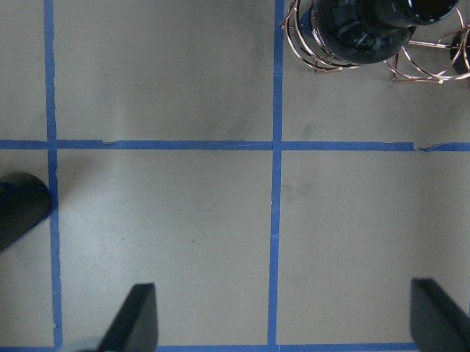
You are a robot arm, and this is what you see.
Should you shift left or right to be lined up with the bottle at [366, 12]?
right
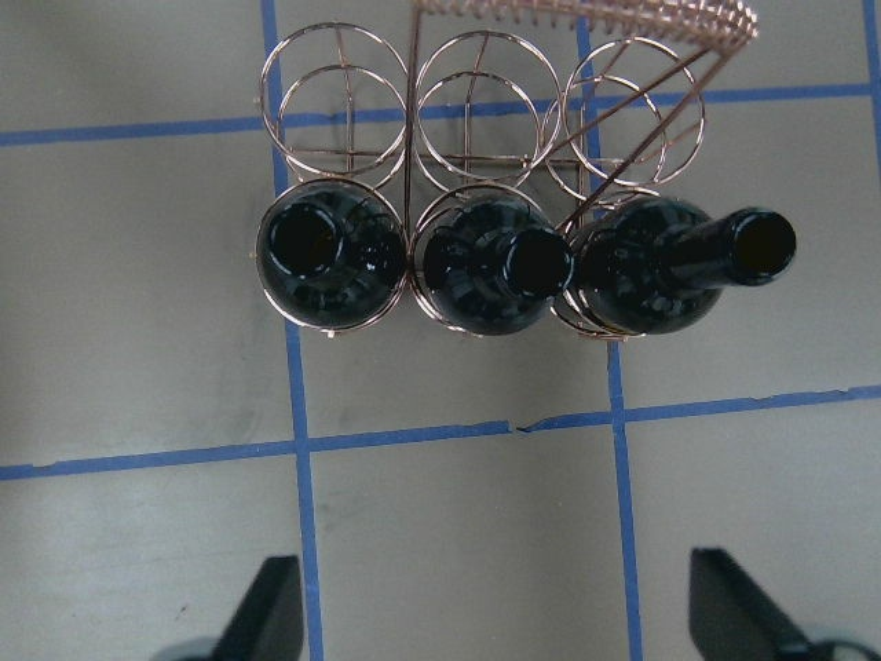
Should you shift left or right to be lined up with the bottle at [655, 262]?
right
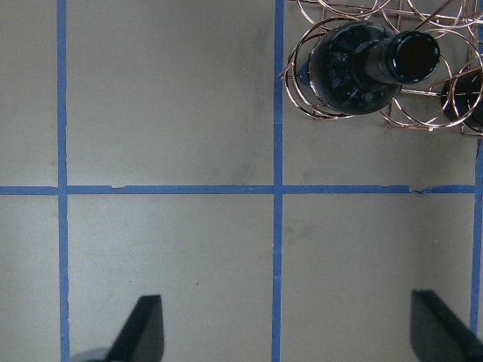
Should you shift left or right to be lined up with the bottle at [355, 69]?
right
